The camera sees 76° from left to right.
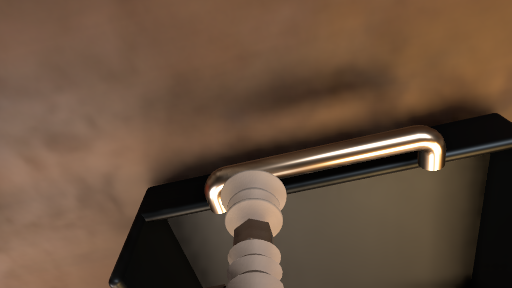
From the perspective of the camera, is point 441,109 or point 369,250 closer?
point 441,109

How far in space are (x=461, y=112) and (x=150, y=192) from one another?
6.24 inches

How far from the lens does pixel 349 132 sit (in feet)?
0.527

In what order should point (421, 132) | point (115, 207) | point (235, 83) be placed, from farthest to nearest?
point (115, 207) → point (235, 83) → point (421, 132)

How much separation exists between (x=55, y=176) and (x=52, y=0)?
89mm

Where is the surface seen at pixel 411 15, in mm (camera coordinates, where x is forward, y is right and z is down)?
(133, 63, -52)

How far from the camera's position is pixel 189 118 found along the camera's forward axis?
0.155 m

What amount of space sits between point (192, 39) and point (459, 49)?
114mm

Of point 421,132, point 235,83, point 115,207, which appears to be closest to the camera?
point 421,132

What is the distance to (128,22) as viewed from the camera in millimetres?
132

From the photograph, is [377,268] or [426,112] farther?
[377,268]

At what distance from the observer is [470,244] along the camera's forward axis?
19.2 centimetres

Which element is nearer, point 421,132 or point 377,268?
point 421,132

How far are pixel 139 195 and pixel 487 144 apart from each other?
0.555ft

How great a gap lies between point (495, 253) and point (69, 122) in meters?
0.228

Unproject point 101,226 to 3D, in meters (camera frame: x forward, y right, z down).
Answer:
(0.190, -0.090, 0.048)

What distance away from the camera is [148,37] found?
0.444 ft

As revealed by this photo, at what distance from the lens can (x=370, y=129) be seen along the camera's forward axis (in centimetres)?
16.0

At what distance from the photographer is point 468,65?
0.473 ft

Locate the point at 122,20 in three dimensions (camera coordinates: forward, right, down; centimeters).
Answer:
(13.2, -5.4, -5.0)

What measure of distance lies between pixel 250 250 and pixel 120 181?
0.107 m

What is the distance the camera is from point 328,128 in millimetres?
159

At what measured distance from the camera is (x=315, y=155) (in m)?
0.128
